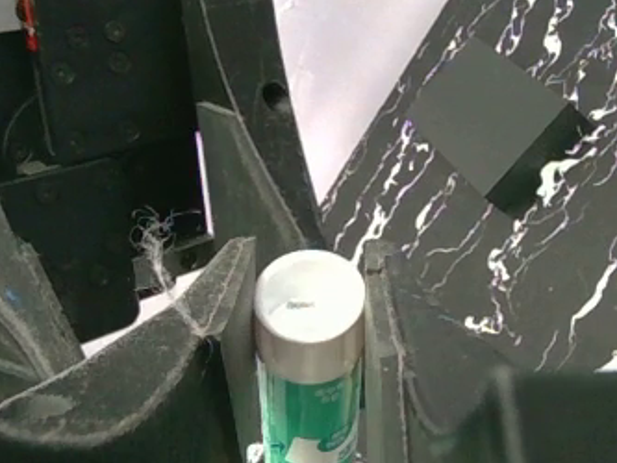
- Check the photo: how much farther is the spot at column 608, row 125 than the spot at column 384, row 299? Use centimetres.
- 48.5 centimetres
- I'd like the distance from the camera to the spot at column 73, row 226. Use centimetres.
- 21.0 centimetres
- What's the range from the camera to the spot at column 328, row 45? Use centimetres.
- 83.8 centimetres
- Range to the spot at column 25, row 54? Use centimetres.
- 19.8 centimetres
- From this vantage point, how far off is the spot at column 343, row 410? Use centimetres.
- 14.6 centimetres
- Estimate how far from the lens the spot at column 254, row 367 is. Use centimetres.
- 13.9 centimetres
